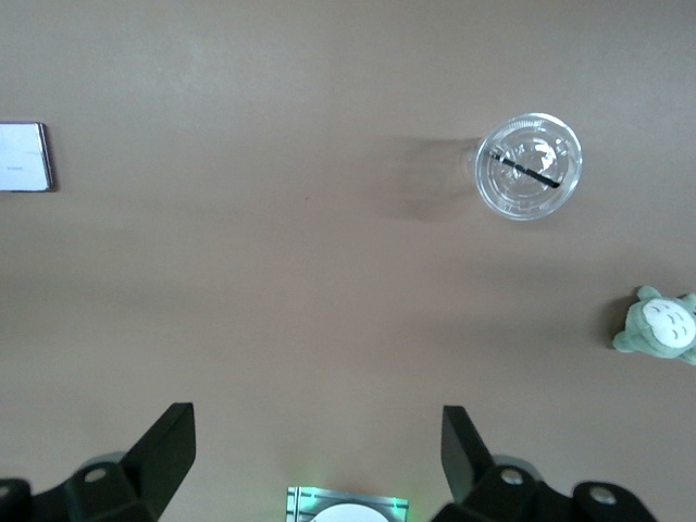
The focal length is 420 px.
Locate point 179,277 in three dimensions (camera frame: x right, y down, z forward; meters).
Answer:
(-0.239, 0.021, 0.588)

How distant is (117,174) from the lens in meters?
0.555

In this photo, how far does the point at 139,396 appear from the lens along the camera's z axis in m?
0.642

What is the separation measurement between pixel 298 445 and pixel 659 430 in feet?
1.753

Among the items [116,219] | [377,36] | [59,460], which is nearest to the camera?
[377,36]

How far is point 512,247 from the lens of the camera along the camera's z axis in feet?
1.806

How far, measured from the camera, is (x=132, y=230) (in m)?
0.573

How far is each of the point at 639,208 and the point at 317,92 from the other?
0.431m

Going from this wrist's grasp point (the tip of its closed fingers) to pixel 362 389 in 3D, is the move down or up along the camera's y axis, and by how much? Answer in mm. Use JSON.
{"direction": "down", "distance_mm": 127}

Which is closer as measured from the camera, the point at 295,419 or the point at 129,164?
the point at 129,164

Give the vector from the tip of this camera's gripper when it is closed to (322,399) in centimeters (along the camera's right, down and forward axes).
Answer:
(-3.1, 14.4, 46.2)

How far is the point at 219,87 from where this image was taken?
1.703 ft

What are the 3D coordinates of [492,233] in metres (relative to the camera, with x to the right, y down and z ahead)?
(0.184, -0.038, 0.547)

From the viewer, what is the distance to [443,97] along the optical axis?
508 mm

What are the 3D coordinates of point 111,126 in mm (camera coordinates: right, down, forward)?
(-309, -176, 539)

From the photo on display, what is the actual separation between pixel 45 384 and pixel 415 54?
2.358 ft

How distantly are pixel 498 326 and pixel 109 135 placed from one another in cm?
57.8

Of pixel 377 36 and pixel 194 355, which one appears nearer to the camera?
pixel 377 36

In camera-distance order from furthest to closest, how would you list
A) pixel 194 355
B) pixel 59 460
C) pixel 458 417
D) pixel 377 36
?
pixel 59 460 → pixel 194 355 → pixel 377 36 → pixel 458 417

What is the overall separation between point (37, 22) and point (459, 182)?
55.6 cm

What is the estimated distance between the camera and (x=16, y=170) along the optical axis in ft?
1.797

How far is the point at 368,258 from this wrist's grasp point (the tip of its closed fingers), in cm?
40.8

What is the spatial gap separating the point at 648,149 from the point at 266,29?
48.5cm

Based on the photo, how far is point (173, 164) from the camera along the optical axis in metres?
0.547

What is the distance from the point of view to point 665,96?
1.620ft

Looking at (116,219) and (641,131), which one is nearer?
(641,131)

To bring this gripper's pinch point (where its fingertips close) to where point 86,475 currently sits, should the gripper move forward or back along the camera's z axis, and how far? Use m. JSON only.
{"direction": "back", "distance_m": 0.060}
